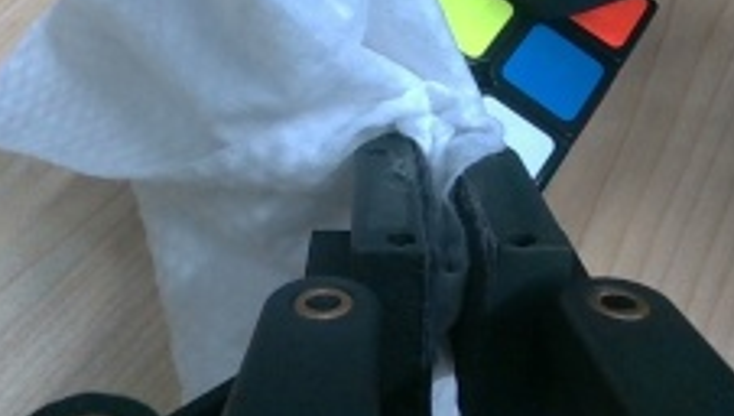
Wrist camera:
A string stretched from the surface at (722, 8) to the surface at (394, 82) would measure 6.4 in.
The range from the camera to the white wipe at (241, 56) is 3.4 in.
The distance between the lens and the surface at (709, 160) is 7.3 in.
Between the white wipe at (241, 56) and the surface at (673, 232), the distance is 5.1 in.
Checking the surface at (722, 8) against the surface at (394, 82), the farther from the camera turns out to be the surface at (722, 8).
The range from the camera to the surface at (673, 232) is 6.9 in.
From where the picture was taken, the surface at (89, 339) is about 5.6 in away.
The surface at (261, 248) appears at a camera distance of 3.8 in.
